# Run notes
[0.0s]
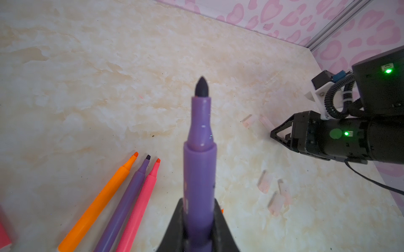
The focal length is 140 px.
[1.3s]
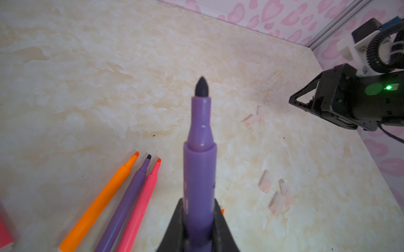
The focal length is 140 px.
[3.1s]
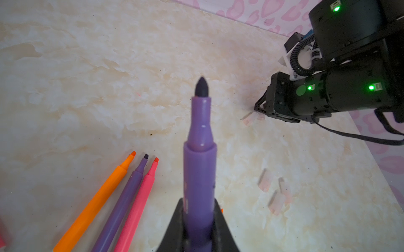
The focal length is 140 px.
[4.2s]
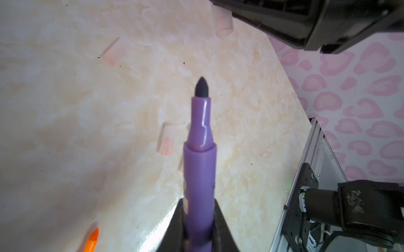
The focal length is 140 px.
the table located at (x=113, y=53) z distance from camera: 17.9cm
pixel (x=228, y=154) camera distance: 24.7cm
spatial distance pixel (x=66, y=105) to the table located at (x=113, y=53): 8.0cm
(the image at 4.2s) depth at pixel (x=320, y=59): 43.5cm
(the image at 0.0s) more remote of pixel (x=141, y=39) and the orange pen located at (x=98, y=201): Pixel (x=141, y=39)
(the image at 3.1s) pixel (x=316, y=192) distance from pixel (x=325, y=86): 24.4cm
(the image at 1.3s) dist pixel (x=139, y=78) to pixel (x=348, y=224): 52.6cm
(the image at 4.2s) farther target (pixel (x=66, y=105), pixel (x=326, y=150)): Pixel (x=326, y=150)
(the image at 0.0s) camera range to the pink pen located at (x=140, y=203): 18.4cm
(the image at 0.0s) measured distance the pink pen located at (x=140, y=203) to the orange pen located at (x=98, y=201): 4.8cm
